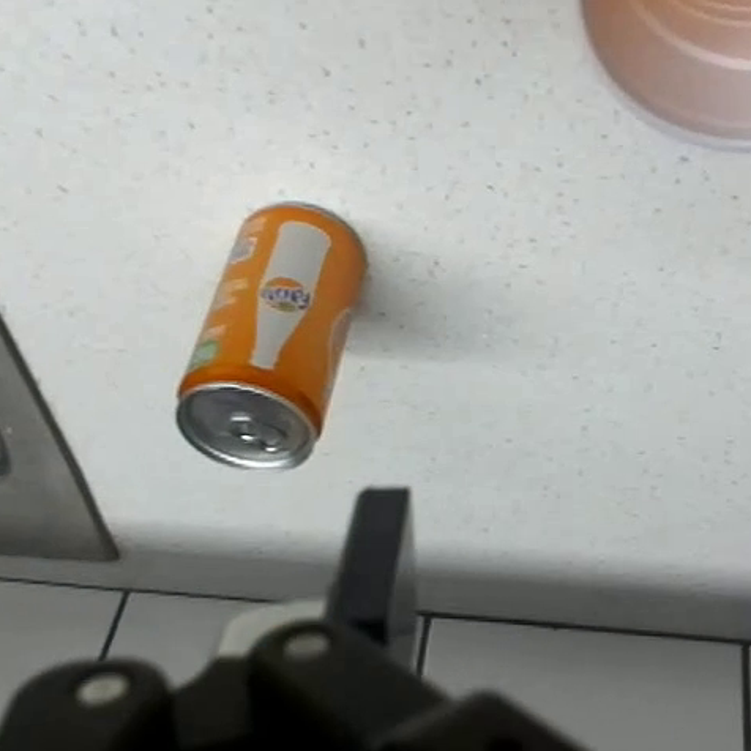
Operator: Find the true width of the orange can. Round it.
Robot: 6 centimetres
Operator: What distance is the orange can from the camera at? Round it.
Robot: 46 centimetres
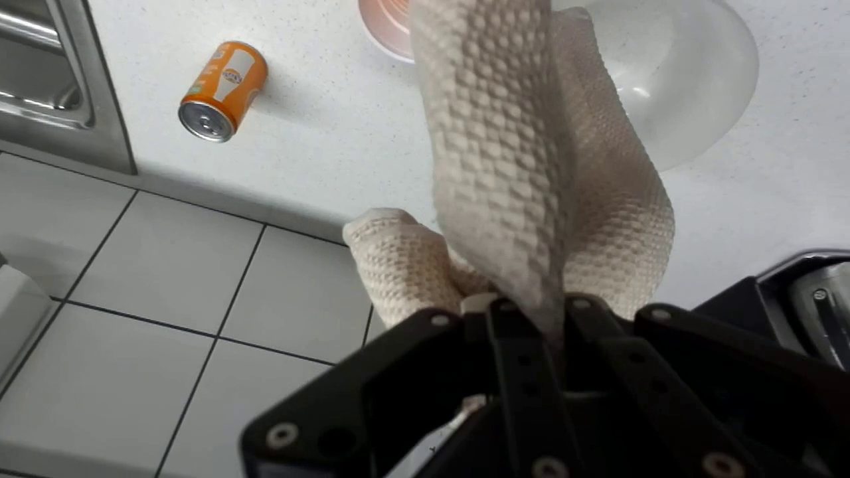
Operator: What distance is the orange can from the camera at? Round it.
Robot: 48 centimetres
